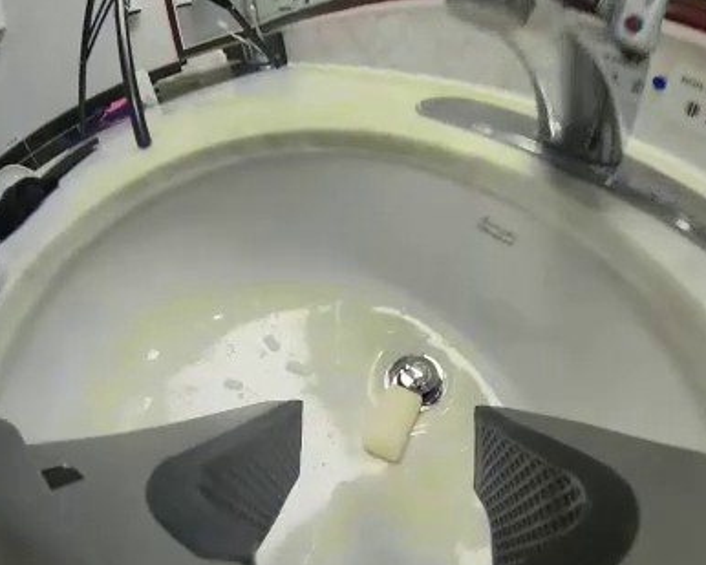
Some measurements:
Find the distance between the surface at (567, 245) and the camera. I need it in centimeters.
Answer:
The surface at (567, 245) sits about 10.7 centimeters away.
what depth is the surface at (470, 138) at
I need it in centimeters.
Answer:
Somewhere near 14.9 centimeters.
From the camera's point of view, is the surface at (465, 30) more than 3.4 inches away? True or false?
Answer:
true
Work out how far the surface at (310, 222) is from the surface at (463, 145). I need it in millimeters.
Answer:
That's roughly 131 millimeters.
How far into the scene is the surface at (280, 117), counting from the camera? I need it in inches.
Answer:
9.1 inches or so.
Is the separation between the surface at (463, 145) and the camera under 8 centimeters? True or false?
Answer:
false
